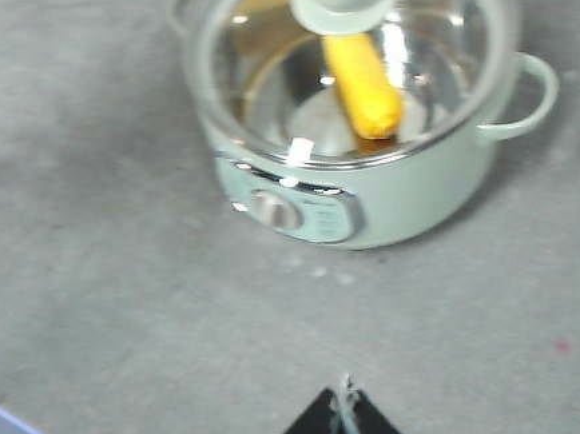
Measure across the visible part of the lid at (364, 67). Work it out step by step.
Actual size ≈ 23.2 cm
Opposite edges: (186, 67), (509, 67)
Size in pixels = 509 − 186 = 323 px
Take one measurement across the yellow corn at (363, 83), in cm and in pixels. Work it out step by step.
Actual size ≈ 3.9 cm
Opposite edges: (339, 93), (385, 75)
Size in pixels = √((385 − 339)² + (93 − 75)²) = 49 px
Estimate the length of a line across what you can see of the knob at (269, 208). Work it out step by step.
Actual size ≈ 4.0 cm
Opposite edges: (251, 199), (300, 224)
Size in pixels = √((300 − 251)² + (224 − 199)²) = 55 px
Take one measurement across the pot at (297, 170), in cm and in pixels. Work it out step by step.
Actual size ≈ 24.7 cm
Opposite edges: (197, 107), (551, 107)
Size in pixels = 551 − 197 = 354 px
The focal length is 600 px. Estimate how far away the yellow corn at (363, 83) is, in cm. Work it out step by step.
Distance = focal length × actual size ÷ size in pixels = 600 × 3.9 ÷ 49 = 47.8 cm
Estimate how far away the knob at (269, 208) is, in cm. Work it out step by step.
Distance = focal length × actual size ÷ size in pixels = 600 × 4.0 ÷ 55 = 43.6 cm
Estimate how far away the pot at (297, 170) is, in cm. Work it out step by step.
Distance = focal length × actual size ÷ size in pixels = 600 × 24.7 ÷ 354 = 41.9 cm
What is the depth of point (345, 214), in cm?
42.4
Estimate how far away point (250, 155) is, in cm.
41.1
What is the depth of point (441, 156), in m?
0.405
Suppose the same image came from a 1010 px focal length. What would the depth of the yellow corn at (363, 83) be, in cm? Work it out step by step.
Distance = focal length × actual size ÷ size in pixels = 1010 × 3.9 ÷ 49 = 80.4 cm
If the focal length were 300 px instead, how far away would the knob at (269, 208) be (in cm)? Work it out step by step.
Distance = focal length × actual size ÷ size in pixels = 300 × 4.0 ÷ 55 = 21.8 cm
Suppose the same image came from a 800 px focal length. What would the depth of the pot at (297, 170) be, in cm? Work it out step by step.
Distance = focal length × actual size ÷ size in pixels = 800 × 24.7 ÷ 354 = 55.8 cm
